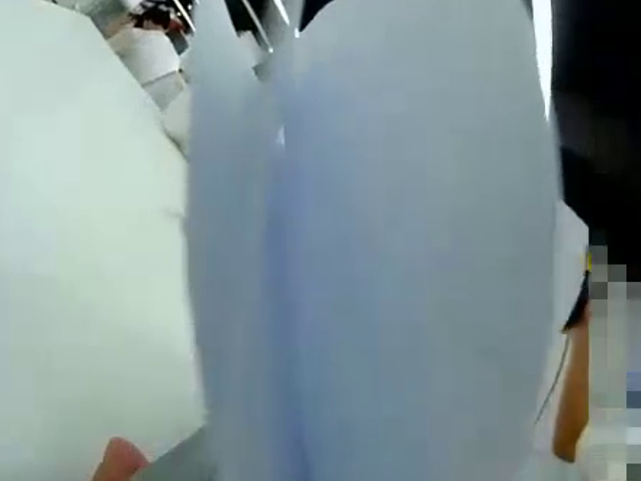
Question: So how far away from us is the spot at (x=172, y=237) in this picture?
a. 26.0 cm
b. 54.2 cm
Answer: a. 26.0 cm

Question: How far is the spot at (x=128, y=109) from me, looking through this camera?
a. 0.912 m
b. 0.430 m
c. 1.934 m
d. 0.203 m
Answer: b. 0.430 m

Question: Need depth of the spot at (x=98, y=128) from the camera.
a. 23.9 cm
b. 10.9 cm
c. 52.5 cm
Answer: a. 23.9 cm

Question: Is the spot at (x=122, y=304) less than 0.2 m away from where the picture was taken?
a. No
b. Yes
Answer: b. Yes

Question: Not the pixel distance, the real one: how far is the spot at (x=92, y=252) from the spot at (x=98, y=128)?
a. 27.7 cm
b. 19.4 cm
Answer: b. 19.4 cm

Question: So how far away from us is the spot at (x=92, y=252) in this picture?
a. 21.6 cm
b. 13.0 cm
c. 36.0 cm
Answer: b. 13.0 cm

